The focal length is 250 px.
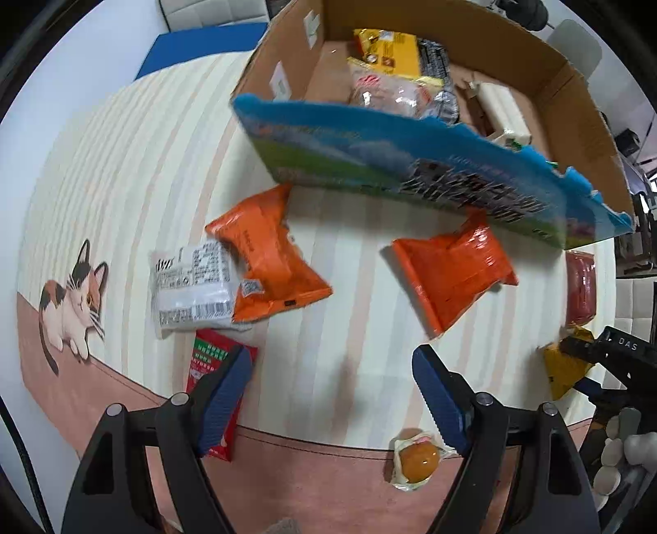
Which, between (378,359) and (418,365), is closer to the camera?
(418,365)

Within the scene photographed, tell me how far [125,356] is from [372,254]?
28.3cm

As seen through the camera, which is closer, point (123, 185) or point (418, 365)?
point (418, 365)

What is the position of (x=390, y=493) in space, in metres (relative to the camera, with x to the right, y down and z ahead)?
(0.064, 0.224, 0.188)

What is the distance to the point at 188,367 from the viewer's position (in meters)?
0.20

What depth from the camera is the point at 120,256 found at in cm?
21.4

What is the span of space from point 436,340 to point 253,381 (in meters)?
0.17

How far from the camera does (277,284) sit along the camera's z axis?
0.591ft

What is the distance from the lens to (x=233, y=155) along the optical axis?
223mm

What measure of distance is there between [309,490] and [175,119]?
46.2 centimetres

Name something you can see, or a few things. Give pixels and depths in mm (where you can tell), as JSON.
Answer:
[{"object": "small clear-wrapped yellow egg snack", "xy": [416, 459]}, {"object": "striped cream table mat", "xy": [123, 164]}, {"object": "white printed packet", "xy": [189, 284], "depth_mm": 192}]

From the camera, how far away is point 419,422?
19.6cm

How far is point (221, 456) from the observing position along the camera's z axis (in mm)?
182

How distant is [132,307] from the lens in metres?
0.21

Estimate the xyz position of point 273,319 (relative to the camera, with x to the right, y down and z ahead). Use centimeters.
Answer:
(-4.8, 3.4, 20.7)

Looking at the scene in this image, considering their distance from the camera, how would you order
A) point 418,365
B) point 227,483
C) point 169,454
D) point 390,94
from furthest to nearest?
point 227,483 > point 390,94 > point 418,365 > point 169,454

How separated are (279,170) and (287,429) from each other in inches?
8.76

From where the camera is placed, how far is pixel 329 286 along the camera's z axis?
20.1cm
